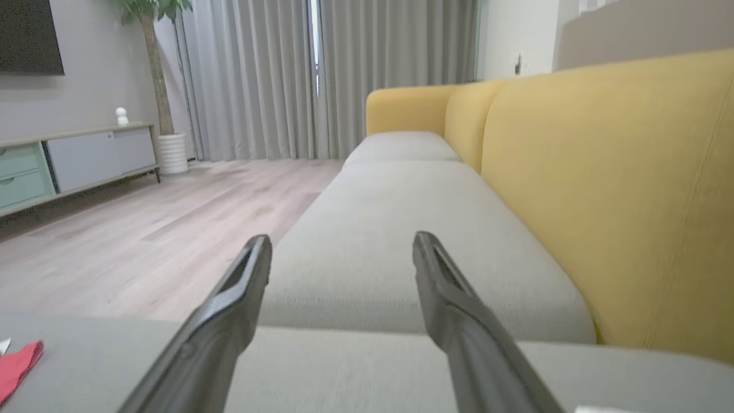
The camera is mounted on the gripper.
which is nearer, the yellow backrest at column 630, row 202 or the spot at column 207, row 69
the yellow backrest at column 630, row 202
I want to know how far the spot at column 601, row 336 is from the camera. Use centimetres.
55.3 cm
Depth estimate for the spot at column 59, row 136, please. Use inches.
75.7 in
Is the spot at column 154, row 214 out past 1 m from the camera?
yes
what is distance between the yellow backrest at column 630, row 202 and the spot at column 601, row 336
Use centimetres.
20.7 cm
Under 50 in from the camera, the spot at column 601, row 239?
yes
